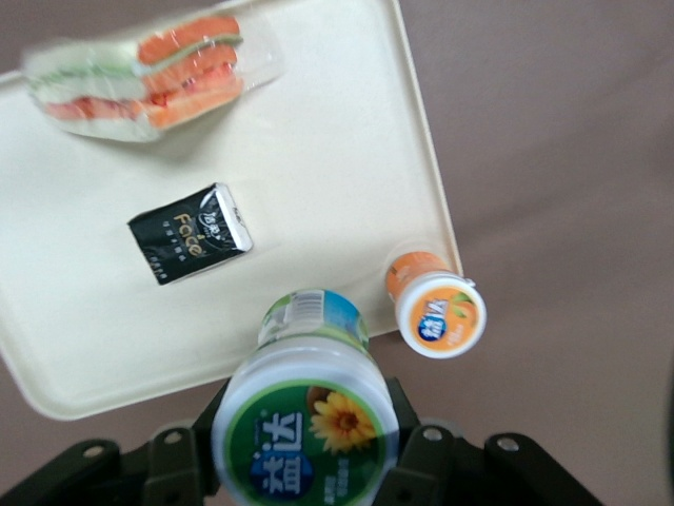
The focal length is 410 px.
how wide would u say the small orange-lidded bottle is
5.2 centimetres
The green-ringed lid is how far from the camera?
11.5 centimetres
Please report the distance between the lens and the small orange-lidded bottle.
25.3 centimetres
